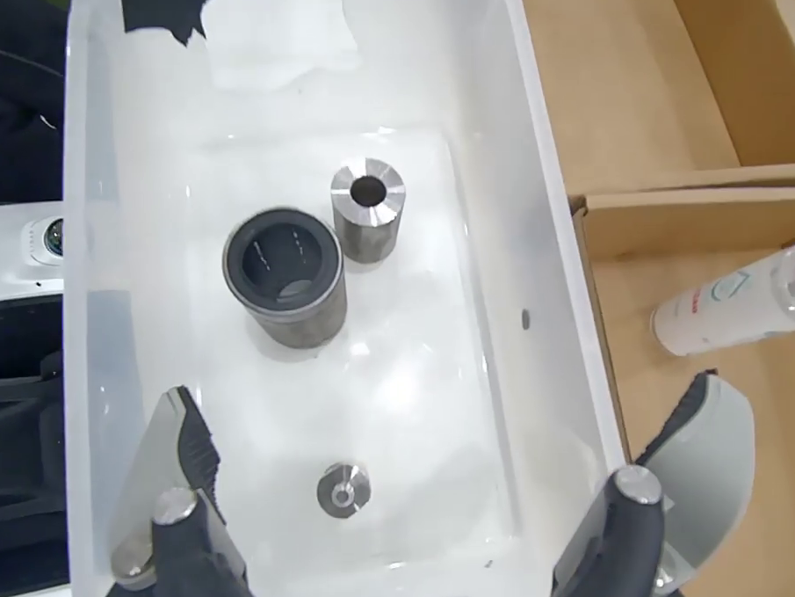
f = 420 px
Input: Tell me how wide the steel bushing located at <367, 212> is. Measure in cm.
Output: roughly 3.5 centimetres
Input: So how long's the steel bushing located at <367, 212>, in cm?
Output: close to 5.5 centimetres
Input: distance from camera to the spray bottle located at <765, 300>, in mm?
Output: 195 millimetres.
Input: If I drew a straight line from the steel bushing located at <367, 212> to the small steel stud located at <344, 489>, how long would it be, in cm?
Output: Roughly 13.5 centimetres in a straight line.
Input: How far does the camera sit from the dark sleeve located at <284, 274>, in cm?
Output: The dark sleeve located at <284, 274> sits about 22.2 centimetres away.
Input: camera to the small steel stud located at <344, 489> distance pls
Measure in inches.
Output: Roughly 7.7 inches from the viewpoint.
